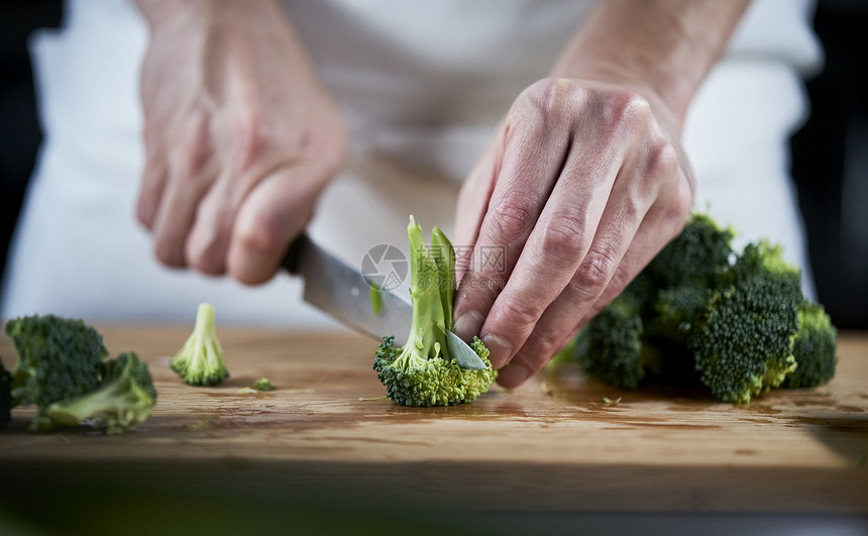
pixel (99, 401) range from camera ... 19 in
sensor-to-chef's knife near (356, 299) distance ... 25 in
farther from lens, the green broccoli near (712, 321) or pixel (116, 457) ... the green broccoli near (712, 321)
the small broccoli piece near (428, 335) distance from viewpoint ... 21 in
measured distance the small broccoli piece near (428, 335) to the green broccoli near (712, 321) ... 6 in
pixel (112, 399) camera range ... 19 in
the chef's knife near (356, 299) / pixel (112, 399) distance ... 7 in
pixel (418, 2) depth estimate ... 31 in
